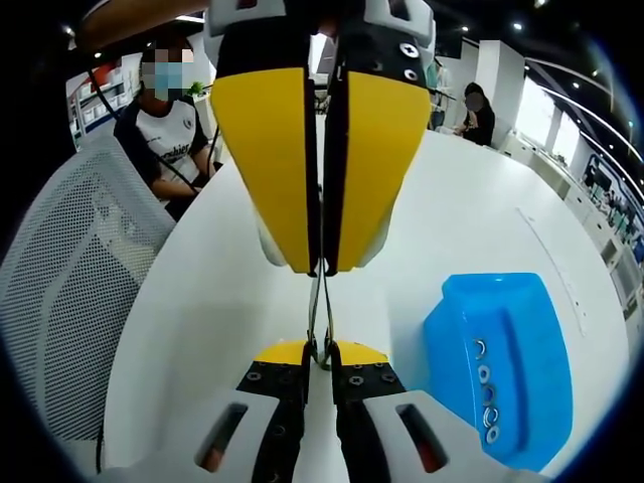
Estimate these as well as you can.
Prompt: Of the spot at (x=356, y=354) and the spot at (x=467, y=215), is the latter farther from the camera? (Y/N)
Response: Y

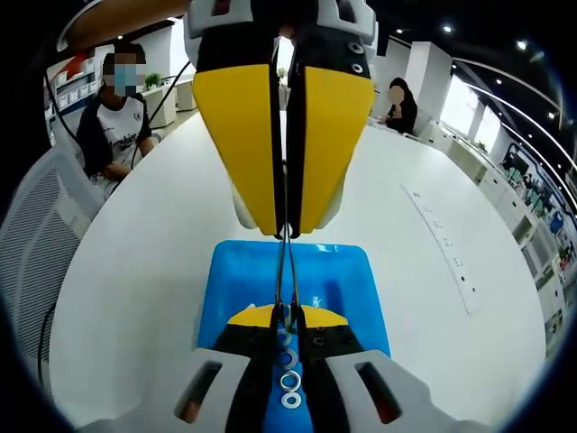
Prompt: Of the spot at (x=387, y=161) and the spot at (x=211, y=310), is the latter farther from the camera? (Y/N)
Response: N

